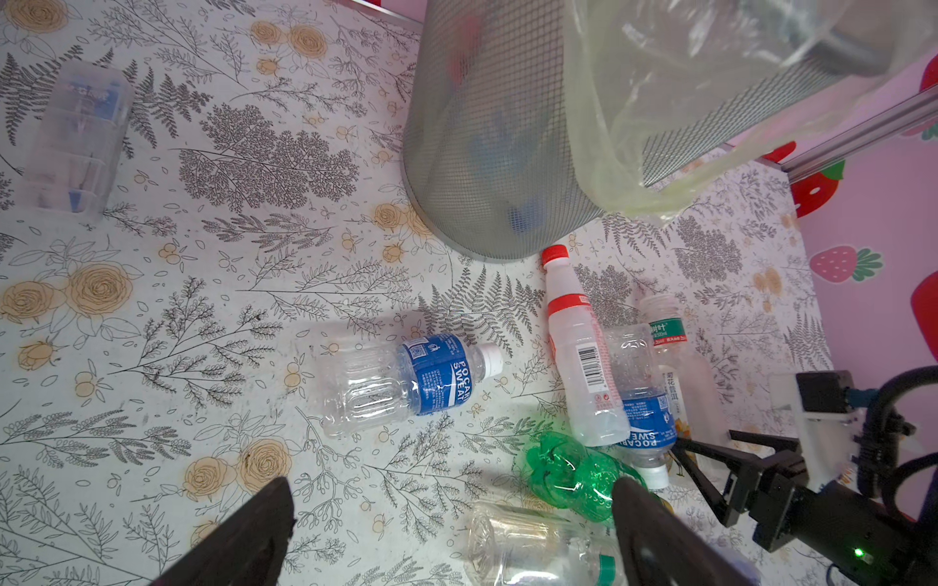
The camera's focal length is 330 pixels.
The blue label located at (437, 352) is positioned to the gripper's left.
The along-axis distance from the fingertips to the blue label located at (437, 352) works out to 6.7 inches.
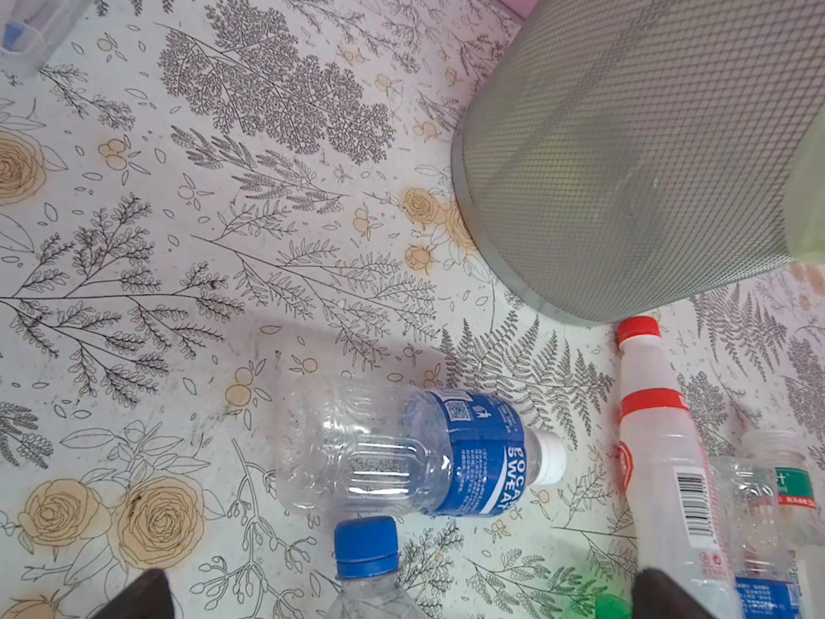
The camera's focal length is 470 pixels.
The blue label located at (489, 454) is positioned to the gripper's right.
The along-axis distance from the fingertips to the blue label located at (489, 454) works out to 4.9 inches.
